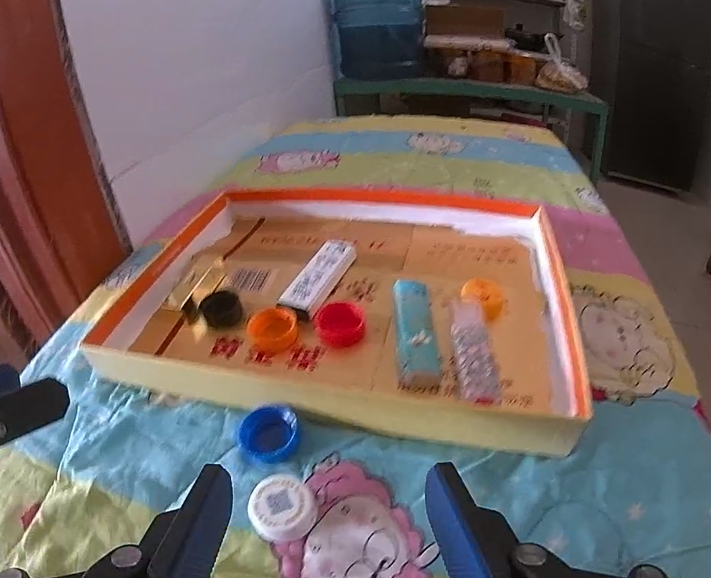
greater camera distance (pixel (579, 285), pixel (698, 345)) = Pixel (698, 345).
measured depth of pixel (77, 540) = 15.6 cm.
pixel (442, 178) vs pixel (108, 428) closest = Pixel (108, 428).
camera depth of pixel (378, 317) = 27.8 cm.
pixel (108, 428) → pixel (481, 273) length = 28.1 cm.
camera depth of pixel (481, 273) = 31.6 cm.
